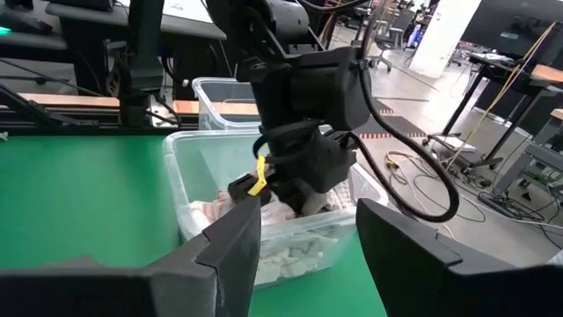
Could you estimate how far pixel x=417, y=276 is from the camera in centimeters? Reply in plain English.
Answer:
Its depth is about 6.7 centimetres.
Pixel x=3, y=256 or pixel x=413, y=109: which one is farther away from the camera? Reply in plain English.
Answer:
Pixel x=413, y=109 sits farther back.
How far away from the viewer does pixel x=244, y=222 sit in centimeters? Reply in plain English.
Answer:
8.2 centimetres.
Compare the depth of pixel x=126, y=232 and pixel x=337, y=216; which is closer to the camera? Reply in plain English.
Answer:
Pixel x=337, y=216 is in front.
